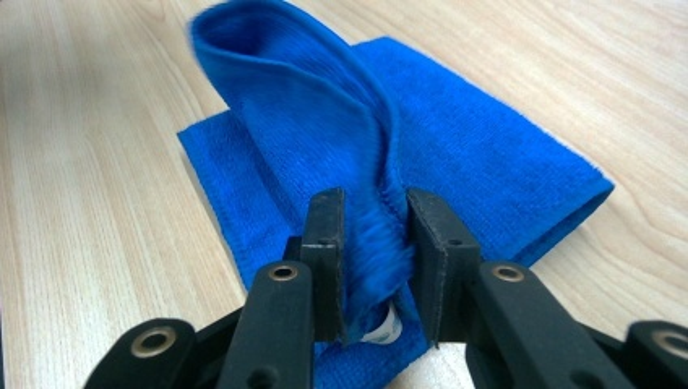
Range to the cloth seen at (455, 138)? In centimetres, please. -> 15.1 cm
How far is pixel (85, 261) to the cloth seen at (455, 138)? In centimetres, please. -> 17.6 cm
Tell me the distance from the viewpoint to pixel (46, 342). In centimetres, please. -> 14.2 cm
closer to camera: pixel (559, 156) or pixel (114, 190)? -> Pixel (559, 156)
For this image, determine the depth of pixel (510, 183). In centimetres, please. -> 13.6 cm
How far back from the lens is pixel (485, 59)? In centimetres, please. -> 22.0 cm
